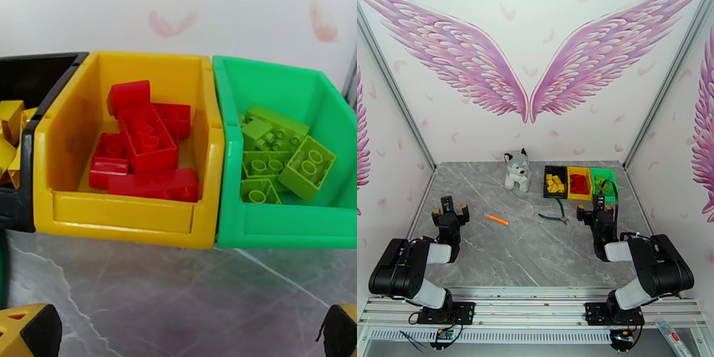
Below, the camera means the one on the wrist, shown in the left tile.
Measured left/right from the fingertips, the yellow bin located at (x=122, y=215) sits 4.4 centimetres left.
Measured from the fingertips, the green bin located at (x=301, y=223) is 12.9 centimetres away.
